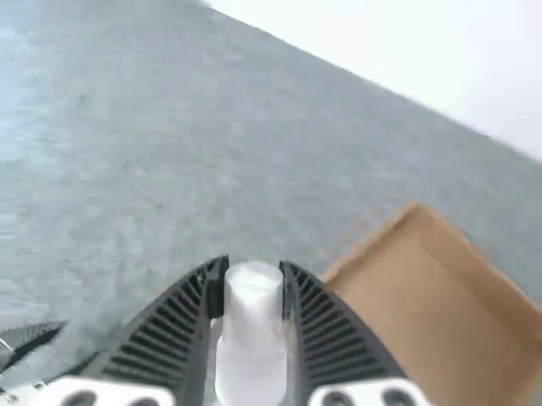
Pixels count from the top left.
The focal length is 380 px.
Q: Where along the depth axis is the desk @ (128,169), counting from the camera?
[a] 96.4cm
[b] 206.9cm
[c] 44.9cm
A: [c] 44.9cm
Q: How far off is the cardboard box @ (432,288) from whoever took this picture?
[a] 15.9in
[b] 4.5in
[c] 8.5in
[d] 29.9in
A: [a] 15.9in
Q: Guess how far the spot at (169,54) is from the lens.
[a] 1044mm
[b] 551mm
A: [b] 551mm
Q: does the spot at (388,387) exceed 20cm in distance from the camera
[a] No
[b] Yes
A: [a] No
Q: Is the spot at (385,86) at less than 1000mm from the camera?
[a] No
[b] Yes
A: [b] Yes
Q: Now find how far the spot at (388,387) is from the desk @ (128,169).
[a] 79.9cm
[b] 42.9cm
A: [b] 42.9cm
